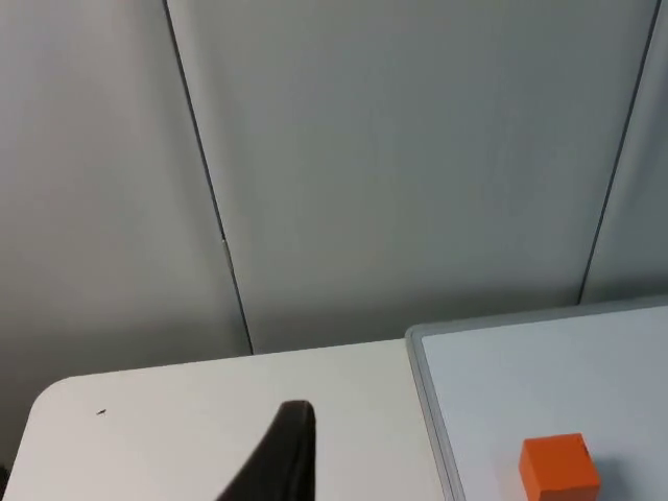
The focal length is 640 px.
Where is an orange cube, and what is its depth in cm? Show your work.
Pixel: (561, 469)
Edge pixels: (519, 467), (595, 467)
Apparent size = 595 - 519 = 76 px
Actual size ~ 6.4 cm
Depth = focal length * actual size / apparent size = 640 * 6.4 / 76 = 53.9 cm
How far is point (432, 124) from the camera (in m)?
0.587
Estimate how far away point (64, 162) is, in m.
0.587
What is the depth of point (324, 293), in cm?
72.7
